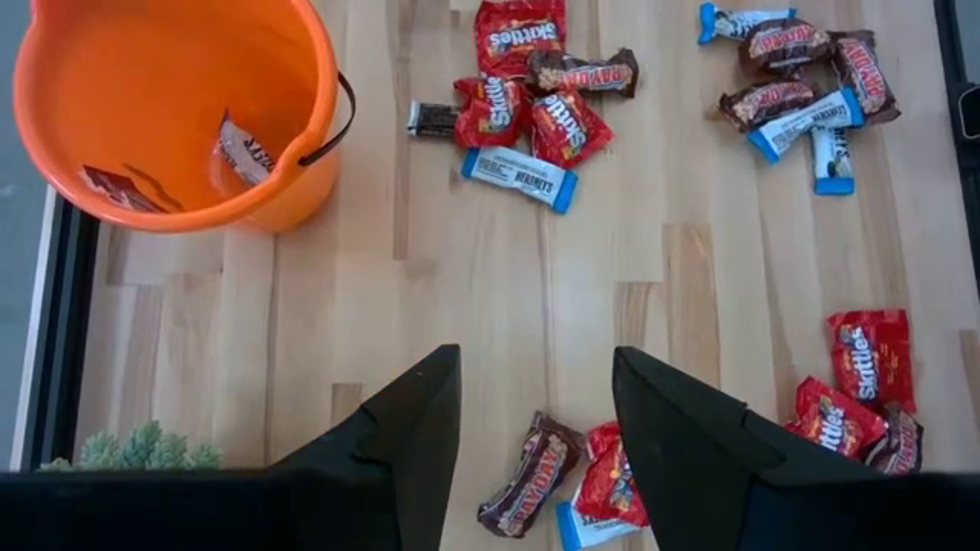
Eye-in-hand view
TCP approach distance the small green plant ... 142mm.
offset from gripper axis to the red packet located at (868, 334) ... Right 293mm, then down 122mm.
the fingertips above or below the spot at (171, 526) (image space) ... Above.
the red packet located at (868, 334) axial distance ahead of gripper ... 264mm.
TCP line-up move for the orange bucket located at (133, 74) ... Left 242mm, then up 72mm.
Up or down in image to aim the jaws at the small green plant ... Down.
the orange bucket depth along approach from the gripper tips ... 244mm.
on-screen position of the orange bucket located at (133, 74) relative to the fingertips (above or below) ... Above.
